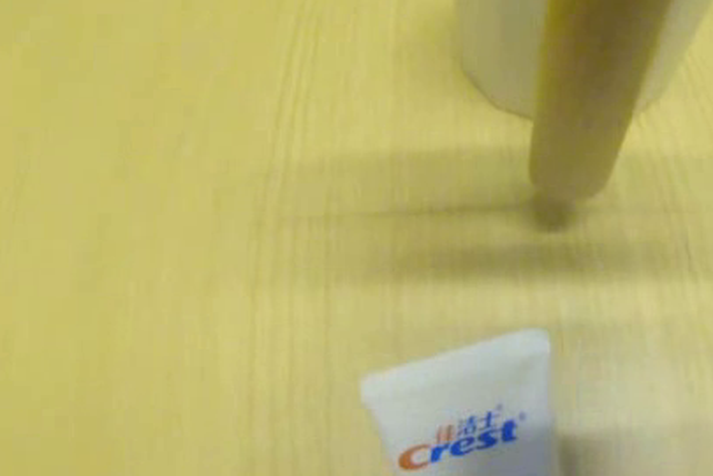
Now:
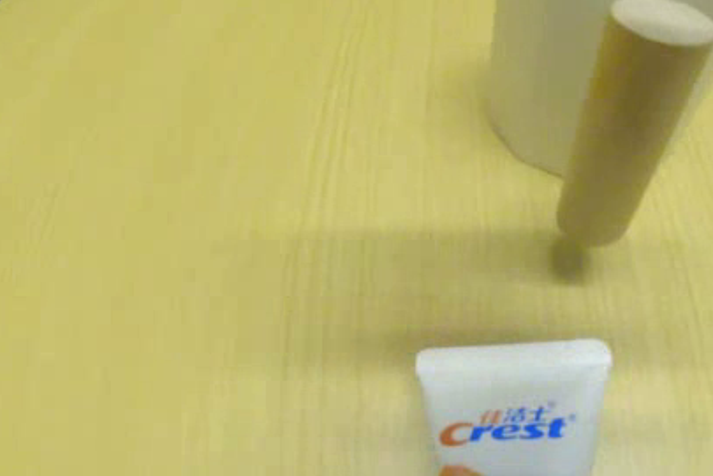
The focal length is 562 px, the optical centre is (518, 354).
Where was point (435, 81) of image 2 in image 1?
[406, 29]
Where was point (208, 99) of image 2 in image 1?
[174, 68]
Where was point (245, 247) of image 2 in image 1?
[213, 218]
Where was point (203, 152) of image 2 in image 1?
[170, 123]
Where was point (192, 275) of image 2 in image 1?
[163, 251]
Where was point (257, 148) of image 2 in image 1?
[223, 114]
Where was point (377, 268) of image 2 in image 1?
[347, 231]
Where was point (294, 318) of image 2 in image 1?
[264, 288]
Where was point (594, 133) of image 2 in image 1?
[554, 74]
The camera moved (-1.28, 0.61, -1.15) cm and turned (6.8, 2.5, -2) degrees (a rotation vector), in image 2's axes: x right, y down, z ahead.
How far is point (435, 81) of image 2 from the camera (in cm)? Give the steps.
In image 1: (406, 29)
Lens distortion: too large to triangulate
Depth ≈ 21.1 cm
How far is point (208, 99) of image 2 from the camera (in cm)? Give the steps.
In image 1: (174, 68)
Lens distortion: too large to triangulate
Depth ≈ 19.9 cm
